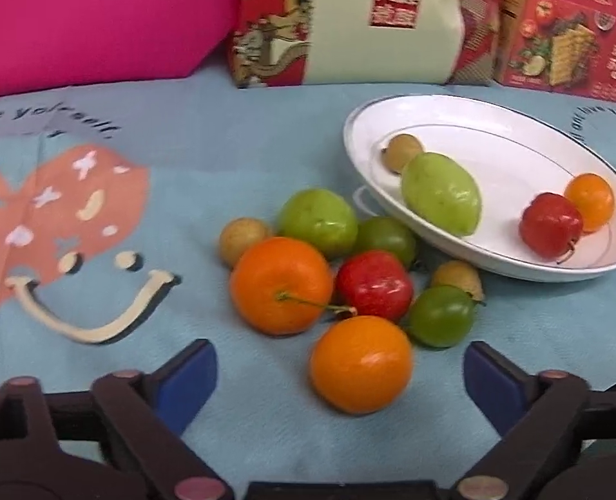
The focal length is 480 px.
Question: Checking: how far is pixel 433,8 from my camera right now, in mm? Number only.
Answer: 359

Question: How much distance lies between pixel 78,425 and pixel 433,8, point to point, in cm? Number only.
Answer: 39.5

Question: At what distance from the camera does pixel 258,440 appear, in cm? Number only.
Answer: 15.4

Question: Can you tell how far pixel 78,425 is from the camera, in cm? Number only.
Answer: 8.7

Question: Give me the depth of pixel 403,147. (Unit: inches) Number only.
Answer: 11.1

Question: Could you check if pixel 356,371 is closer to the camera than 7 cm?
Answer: no

